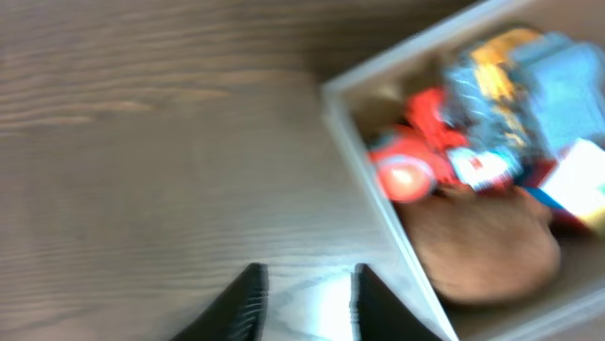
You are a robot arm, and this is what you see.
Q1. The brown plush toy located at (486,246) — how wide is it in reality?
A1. Around 9.1 centimetres.

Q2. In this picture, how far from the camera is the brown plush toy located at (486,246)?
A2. Around 21.2 centimetres.

